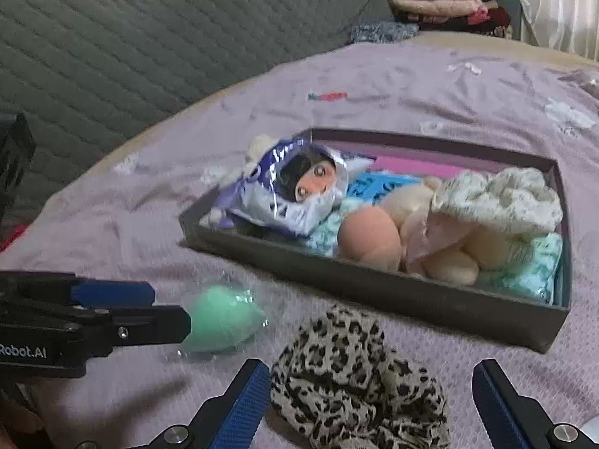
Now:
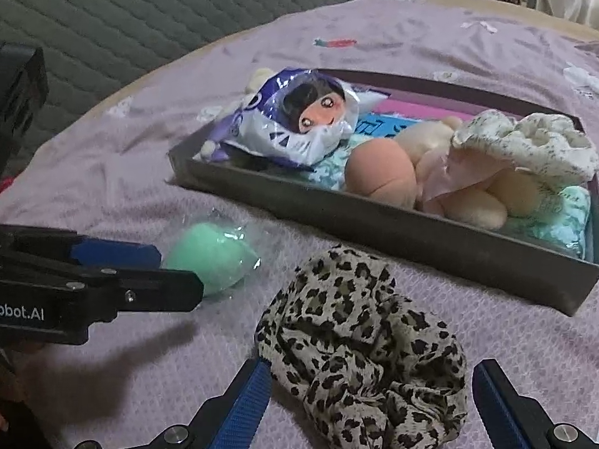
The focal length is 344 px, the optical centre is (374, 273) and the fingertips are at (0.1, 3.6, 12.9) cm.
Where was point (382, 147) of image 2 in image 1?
[369, 216]
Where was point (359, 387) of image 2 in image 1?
[356, 424]
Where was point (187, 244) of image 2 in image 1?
[202, 306]
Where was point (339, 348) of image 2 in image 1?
[337, 393]
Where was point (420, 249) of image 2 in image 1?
[405, 305]
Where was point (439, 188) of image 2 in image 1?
[419, 251]
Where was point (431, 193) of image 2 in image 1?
[412, 255]
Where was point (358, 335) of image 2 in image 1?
[353, 381]
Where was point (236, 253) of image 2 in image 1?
[247, 313]
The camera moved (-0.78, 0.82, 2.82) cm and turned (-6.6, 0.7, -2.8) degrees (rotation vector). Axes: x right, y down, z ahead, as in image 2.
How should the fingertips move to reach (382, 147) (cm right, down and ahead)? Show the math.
Same point in image 1: (369, 216)
Lens distortion: too large to triangulate
Estimated depth ≈ 17.9 cm
Right of the camera ≈ 0.5 cm
Down from the camera ≈ -6.9 cm
From the fingertips = (right, down, depth) − fingertips = (0.5, -6.9, 17.9) − (0.1, 3.6, 12.9) = (0.4, -10.5, 5.0) cm
Would closing now pinch that exact spot? no
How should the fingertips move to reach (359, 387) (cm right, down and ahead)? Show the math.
Same point in image 1: (356, 424)
Lens distortion: too large to triangulate
Estimated depth ≈ 12.7 cm
Right of the camera ≈ -0.6 cm
Down from the camera ≈ 4.4 cm
From the fingertips = (right, down, depth) − fingertips = (-0.6, 4.4, 12.7) − (0.1, 3.6, 12.9) = (-0.7, 0.8, -0.2) cm
Would closing now pinch that exact spot? yes
